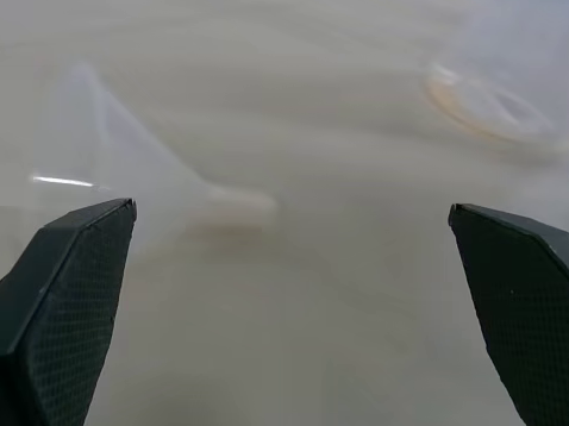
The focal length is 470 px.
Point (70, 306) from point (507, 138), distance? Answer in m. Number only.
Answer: 0.253
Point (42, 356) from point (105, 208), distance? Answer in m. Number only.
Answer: 0.037
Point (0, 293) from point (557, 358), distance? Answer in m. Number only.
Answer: 0.079
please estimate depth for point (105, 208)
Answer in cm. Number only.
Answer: 9.1
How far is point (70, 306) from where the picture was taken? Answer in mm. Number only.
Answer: 67
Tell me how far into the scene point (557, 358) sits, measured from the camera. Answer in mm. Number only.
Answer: 71
